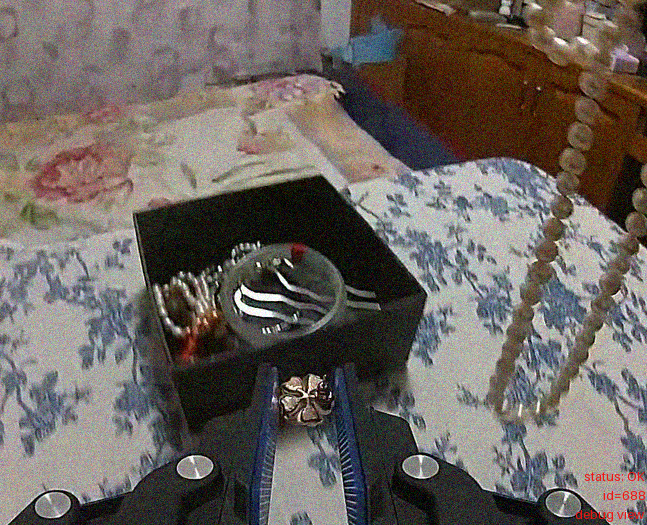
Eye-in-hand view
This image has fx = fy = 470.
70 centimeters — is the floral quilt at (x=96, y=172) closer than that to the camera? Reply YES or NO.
NO
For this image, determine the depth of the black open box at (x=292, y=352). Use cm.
20.6
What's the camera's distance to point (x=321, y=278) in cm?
27.6
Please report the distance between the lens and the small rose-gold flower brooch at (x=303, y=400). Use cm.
12.8
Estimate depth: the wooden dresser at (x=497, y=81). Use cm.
147.6
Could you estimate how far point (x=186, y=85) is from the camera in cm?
195.7
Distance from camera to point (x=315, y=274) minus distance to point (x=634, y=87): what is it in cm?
-76.8
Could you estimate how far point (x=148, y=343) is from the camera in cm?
26.1
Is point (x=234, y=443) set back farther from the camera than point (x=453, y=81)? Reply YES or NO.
NO
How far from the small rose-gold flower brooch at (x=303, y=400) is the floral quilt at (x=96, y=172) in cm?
100.3
